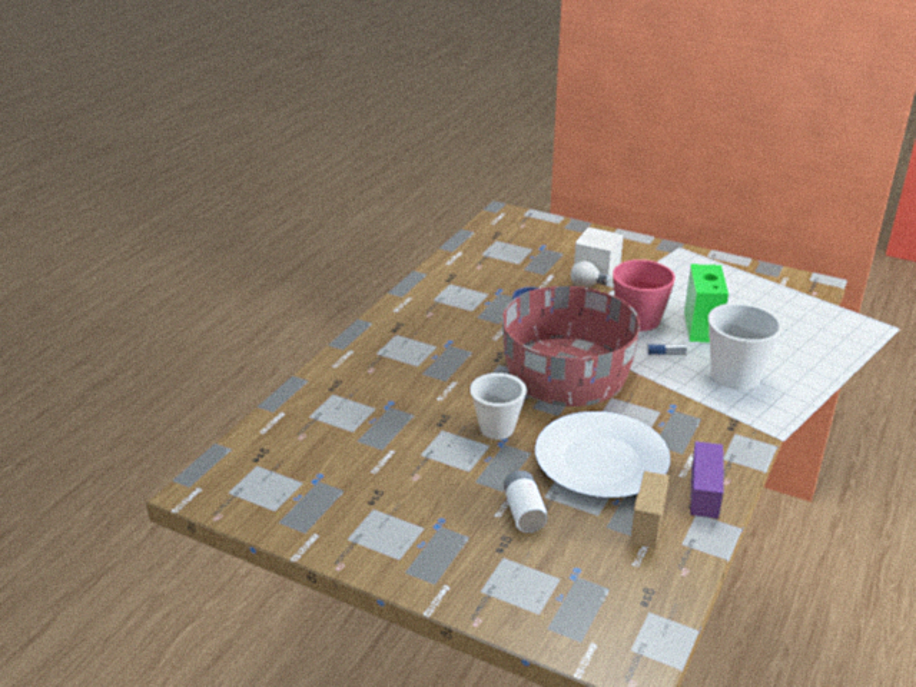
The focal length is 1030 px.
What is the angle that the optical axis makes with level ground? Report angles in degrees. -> 33°
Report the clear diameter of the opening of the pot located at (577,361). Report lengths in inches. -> 6.5 inches
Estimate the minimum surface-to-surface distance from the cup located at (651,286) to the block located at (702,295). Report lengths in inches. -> 0.9 inches
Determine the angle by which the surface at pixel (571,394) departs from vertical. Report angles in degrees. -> 12°
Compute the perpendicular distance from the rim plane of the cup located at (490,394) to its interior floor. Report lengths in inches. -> 2.2 inches
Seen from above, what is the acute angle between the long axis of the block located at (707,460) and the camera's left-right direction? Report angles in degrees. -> 78°
